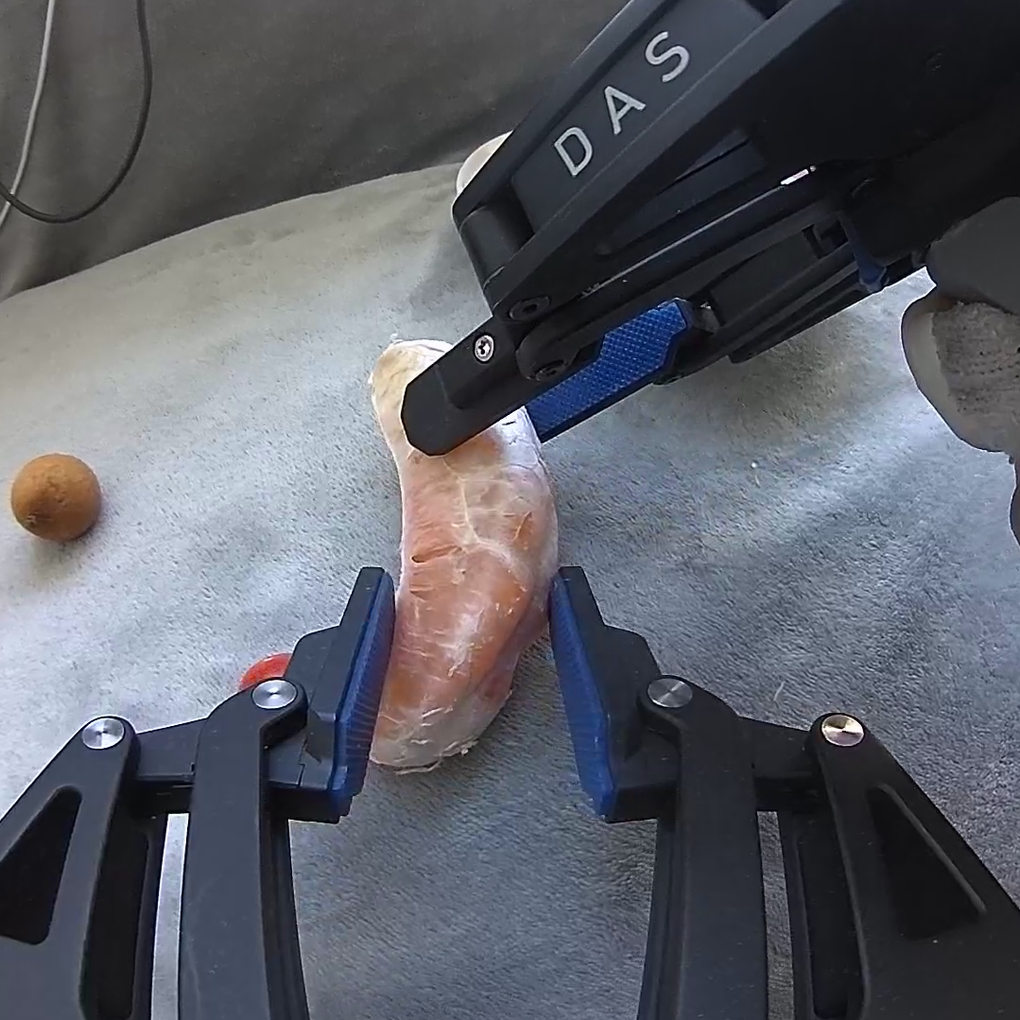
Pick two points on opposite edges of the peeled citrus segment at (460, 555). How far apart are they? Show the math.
Real span ≈ 3.3 cm
Opposite edges: (400, 556), (558, 555)
Apparent span = √((558 - 400)² + (556 - 555)²) = 158 px
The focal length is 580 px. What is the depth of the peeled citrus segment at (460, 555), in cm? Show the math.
Distance from the camera = focal length · real span / apparent span = 580 · 3.3 / 158 = 12.1 cm
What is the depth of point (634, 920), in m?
0.085
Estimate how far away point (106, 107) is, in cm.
21.4
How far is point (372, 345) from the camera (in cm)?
20.3
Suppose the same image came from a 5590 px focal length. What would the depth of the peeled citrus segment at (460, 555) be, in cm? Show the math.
Distance from the camera = focal length · real span / apparent span = 5590 · 3.3 / 158 = 116.8 cm
